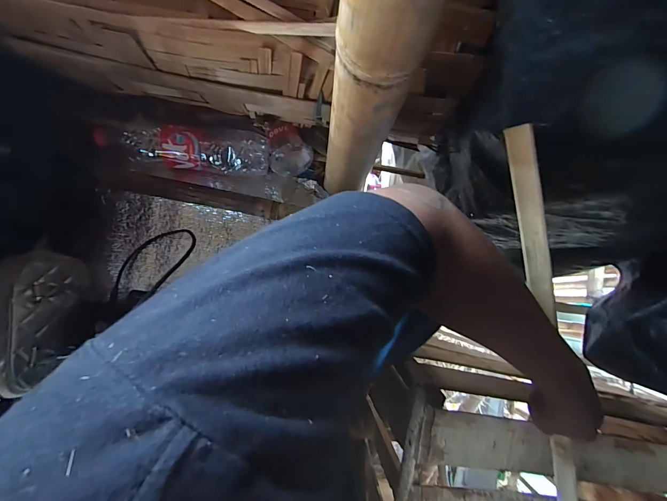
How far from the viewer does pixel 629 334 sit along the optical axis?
2.081 feet

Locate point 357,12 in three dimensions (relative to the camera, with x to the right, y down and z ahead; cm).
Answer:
(1.7, -17.1, 23.8)

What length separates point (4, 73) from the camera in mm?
476

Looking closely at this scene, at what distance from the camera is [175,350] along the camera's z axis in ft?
0.377

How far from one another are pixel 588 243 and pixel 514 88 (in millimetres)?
340

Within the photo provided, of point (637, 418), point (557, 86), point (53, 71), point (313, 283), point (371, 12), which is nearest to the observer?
point (313, 283)

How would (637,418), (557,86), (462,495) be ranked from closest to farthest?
(557,86) → (462,495) → (637,418)

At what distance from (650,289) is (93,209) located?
116.4 centimetres

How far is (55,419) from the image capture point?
3.84 inches

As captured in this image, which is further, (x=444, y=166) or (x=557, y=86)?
(x=444, y=166)

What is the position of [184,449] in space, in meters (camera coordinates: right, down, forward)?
(-0.042, 0.056, 0.092)

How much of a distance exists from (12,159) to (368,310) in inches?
25.38

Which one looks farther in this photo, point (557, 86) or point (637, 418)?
point (637, 418)

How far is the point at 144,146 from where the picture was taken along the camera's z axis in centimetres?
65.9

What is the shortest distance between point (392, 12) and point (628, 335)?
0.746 meters

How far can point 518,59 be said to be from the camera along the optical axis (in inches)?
13.48

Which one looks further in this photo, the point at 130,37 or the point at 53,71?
the point at 53,71

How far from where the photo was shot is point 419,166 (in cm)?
84.8

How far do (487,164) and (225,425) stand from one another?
52.3 centimetres

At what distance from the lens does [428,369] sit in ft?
1.790

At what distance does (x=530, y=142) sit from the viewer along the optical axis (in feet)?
1.114

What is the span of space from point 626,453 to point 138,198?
0.957 meters

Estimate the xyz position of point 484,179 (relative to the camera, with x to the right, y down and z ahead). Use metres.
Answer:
(0.242, -0.113, 0.529)
